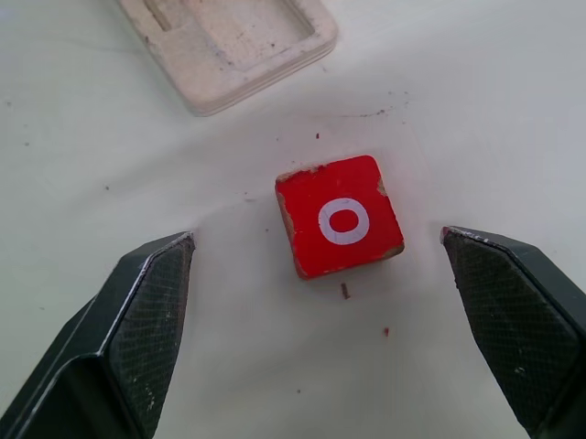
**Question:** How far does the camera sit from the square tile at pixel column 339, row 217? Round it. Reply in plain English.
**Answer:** About 10 cm from the camera.

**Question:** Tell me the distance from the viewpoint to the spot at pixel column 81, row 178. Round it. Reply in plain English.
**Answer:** Roughly 11 cm.

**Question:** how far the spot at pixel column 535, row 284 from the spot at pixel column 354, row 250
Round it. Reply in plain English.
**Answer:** They're about 4 cm apart.

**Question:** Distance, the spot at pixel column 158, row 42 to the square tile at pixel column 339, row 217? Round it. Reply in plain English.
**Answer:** 8 cm

